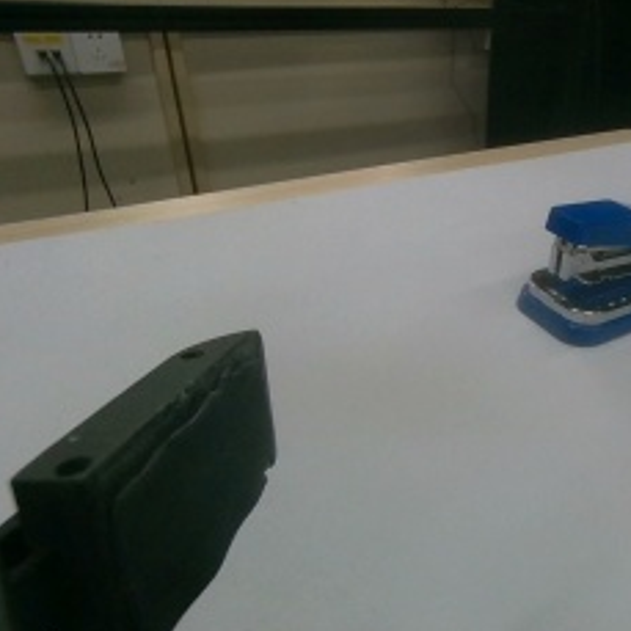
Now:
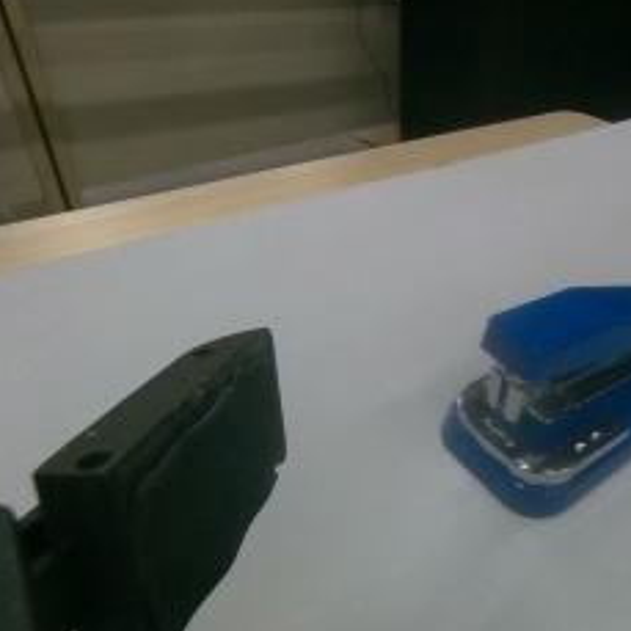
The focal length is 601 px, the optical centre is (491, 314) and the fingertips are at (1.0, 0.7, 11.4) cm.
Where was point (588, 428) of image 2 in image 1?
[619, 296]
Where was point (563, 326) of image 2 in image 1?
[600, 213]
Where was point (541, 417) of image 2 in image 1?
[583, 280]
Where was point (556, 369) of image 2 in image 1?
[593, 239]
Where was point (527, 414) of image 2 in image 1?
[574, 278]
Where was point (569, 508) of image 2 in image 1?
[603, 343]
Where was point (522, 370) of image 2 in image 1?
[570, 236]
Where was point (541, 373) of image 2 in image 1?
[583, 238]
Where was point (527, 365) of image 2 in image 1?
[574, 232]
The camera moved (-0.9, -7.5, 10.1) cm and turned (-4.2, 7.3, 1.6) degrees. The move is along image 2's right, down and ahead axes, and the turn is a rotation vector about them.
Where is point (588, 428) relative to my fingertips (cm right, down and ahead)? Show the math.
Same point in image 1: (619, 296)
Lens distortion: small
With the camera's turn undone = (619, 296) rotated by (4.2, -7.3, -1.6) degrees = (540, 250)
Parallax in y = 250 − 428 = -178 px
Pixels from centre = 250 − 314 = -64 px
Depth = (focal length × move down − pixels from centre × move ahead) / parallax = (601 × (-7.5) − (-64) × 10.1) / (-178) = (-4507.5 − (-646.4)) / (-178) = -3861.1 / (-178) = 21.7 cm
Right of the camera = (x − centre x) × depth / focal length = (588 − 491) × 21.7 / 601 = 3.5 cm
Down from the camera = (y − centre y) × depth / focal length = (428 − 314) × 21.7 / 601 = 4.1 cm
From the fingertips = (right, down, depth) − fingertips = (3.5, 4.1, 21.7) − (1.0, 0.7, 11.4) = (2.5, 3.4, 10.3) cm
Between the fingers? no
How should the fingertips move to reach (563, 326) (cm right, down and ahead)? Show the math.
Same point in image 1: (600, 213)
Lens distortion: small
With the camera's turn undone = (600, 213) rotated by (4.2, -7.3, -1.6) degrees = (520, 167)
Parallax in y = 167 − 326 = -159 px
Pixels from centre = 167 − 314 = -147 px
Depth = (focal length × move down − pixels from centre × move ahead) / parallax = (601 × (-7.5) − (-147) × 10.1) / (-159) = (-4507.5 − (-1484.7)) / (-159) = -3022.8 / (-159) = 19.0 cm
Right of the camera = (x − centre x) × depth / focal length = (563 − 491) × 19.0 / 601 = 2.3 cm
Down from the camera = (y − centre y) × depth / focal length = (326 − 314) × 19.0 / 601 = 0.4 cm
From the fingertips = (right, down, depth) − fingertips = (2.3, 0.4, 19.0) − (1.0, 0.7, 11.4) = (1.3, -0.3, 7.6) cm
Between the fingers? no
